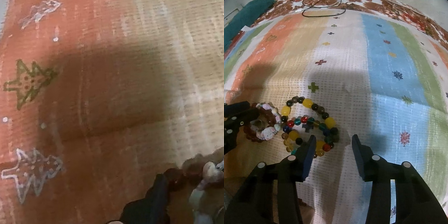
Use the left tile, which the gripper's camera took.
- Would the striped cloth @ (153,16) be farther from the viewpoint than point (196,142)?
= Yes
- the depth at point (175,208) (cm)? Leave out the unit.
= 12.4
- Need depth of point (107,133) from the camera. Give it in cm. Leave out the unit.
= 14.8
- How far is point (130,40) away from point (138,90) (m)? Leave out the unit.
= 0.043
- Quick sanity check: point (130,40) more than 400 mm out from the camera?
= No
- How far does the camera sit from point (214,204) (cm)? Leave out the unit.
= 11.7
